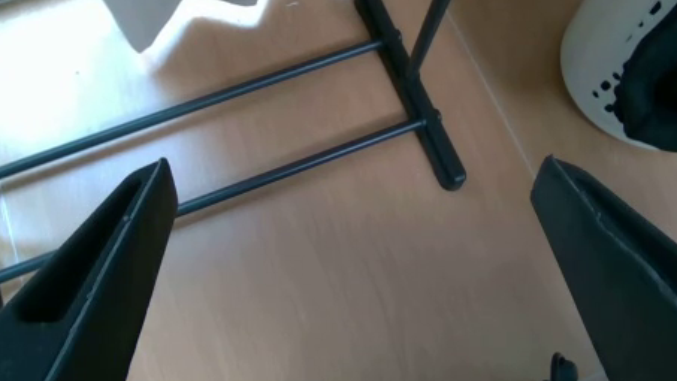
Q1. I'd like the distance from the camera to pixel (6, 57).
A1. 828 millimeters

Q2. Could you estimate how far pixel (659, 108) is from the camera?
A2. 615 millimeters

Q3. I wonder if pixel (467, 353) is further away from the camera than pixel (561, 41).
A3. no

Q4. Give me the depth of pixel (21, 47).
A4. 835 millimeters

